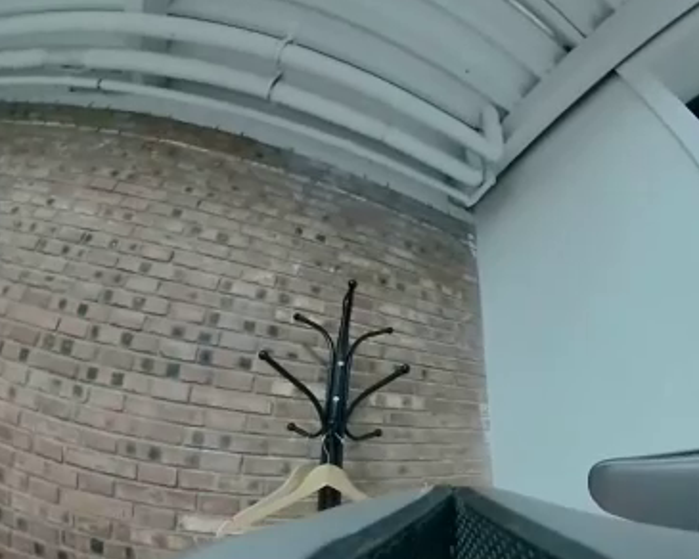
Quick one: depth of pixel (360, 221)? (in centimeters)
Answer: 128.3 cm
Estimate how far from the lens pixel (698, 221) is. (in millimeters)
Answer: 414 mm
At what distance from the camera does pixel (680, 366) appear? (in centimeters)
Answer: 36.4 cm
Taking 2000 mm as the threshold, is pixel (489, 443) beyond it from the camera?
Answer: No
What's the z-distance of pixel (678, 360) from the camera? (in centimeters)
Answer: 37.4 cm
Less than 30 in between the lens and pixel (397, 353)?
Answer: No
